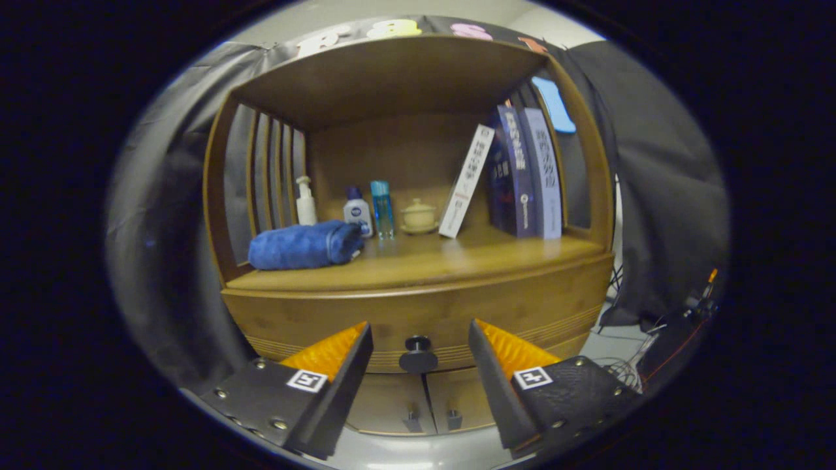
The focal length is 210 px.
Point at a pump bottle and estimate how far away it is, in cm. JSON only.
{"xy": [305, 202], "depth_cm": 42.1}
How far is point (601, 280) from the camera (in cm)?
20.5
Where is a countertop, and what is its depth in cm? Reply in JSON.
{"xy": [450, 258], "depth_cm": 26.2}
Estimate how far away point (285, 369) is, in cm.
6.5
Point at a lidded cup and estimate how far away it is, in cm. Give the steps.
Position in the image: (418, 215)
Endpoints: (402, 216), (435, 216)
Span in the image = 435 - 402 = 33 px
True span ≈ 6.8 cm
Depth = focal length · true span / span in the image = 210 · 6.8 / 33 = 43.3 cm
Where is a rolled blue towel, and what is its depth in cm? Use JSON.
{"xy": [304, 245], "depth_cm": 25.5}
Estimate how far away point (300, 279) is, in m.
0.228
